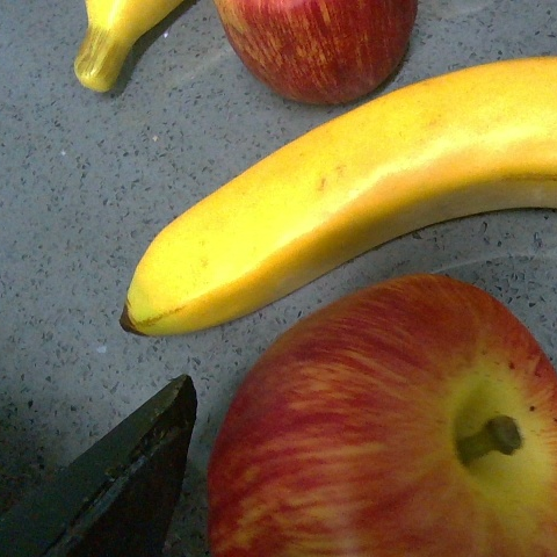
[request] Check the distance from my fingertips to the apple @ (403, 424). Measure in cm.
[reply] 3.1
